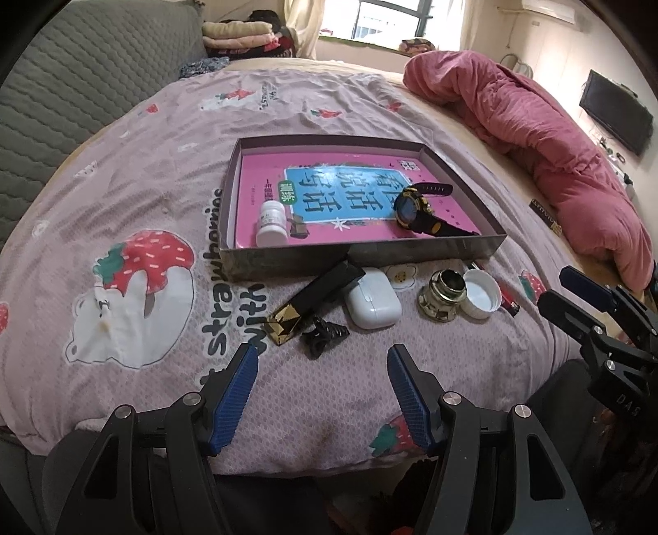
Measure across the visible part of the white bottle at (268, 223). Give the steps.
Physical span ≈ 2.3 cm
Opposite edges: (258, 224), (286, 223)
Apparent span = √((286 - 258)² + (224 - 223)²) = 28 px
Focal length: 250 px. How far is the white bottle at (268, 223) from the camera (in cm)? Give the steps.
Depth = focal length · physical span / apparent span = 250 · 2.3 / 28 = 20.5 cm
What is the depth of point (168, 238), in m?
0.219
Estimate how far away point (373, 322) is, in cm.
19.3
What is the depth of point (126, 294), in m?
0.175
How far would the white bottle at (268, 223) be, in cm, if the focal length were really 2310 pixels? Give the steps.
Depth = focal length · physical span / apparent span = 2310 · 2.3 / 28 = 189.8 cm
